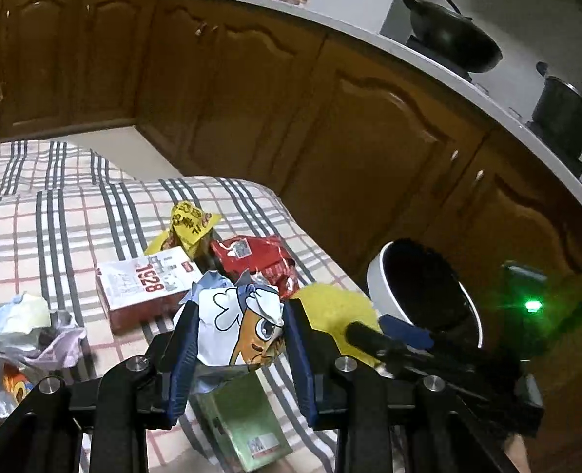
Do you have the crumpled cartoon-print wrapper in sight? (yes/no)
yes
